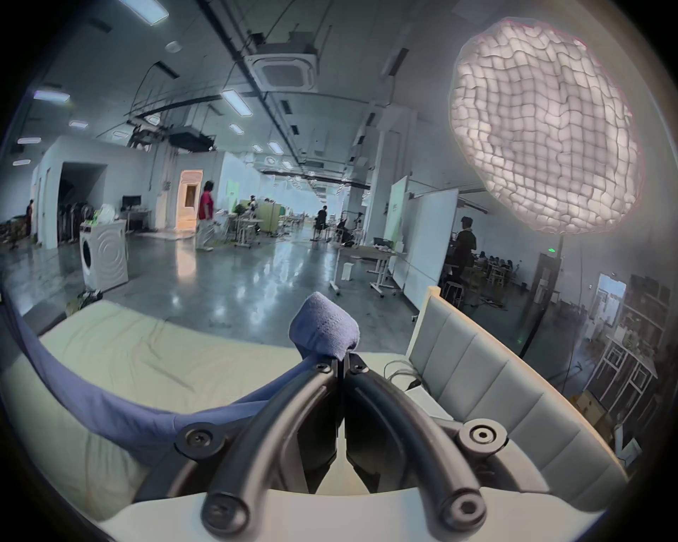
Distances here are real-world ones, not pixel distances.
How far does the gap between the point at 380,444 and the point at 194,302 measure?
255.7 cm

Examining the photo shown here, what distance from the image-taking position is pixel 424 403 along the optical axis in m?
0.576

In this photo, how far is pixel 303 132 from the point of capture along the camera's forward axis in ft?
19.890

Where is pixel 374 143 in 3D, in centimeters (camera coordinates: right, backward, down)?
(118.5, -583.9, -432.2)

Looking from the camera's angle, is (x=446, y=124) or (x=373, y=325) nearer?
(x=373, y=325)

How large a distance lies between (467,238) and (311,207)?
518.5cm

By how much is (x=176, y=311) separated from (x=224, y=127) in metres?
6.657

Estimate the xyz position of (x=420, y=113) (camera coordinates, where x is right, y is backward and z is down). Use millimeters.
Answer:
(2571, -4710, -4954)

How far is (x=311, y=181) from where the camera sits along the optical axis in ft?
21.809

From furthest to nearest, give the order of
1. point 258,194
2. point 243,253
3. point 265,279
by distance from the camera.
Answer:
point 258,194 → point 243,253 → point 265,279

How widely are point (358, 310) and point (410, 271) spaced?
127.5cm

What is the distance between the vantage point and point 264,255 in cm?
458.7

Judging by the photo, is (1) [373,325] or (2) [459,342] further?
(1) [373,325]

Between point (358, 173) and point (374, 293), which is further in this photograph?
point (358, 173)

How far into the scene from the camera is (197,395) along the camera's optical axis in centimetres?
49.7

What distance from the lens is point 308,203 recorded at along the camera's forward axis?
6845 millimetres

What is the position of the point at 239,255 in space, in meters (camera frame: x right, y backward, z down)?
(-2.284, -4.265, -0.368)

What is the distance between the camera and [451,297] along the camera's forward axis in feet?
10.726

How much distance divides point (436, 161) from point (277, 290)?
642.7cm

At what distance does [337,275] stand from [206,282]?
7.447 feet

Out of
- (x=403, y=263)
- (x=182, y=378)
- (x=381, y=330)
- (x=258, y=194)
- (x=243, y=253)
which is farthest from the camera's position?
(x=258, y=194)

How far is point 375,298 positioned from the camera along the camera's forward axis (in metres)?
3.117

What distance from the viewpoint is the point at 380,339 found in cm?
196.6
